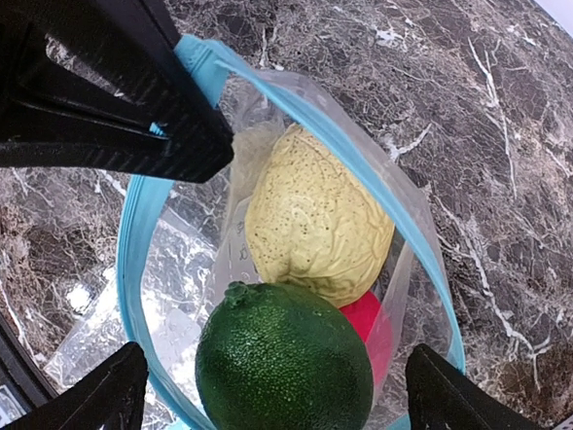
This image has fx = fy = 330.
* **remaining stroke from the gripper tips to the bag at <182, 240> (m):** 0.149
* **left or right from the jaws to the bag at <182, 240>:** left
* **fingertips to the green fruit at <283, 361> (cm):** 0.7
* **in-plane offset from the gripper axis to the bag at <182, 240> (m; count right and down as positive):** [-0.073, 0.051]
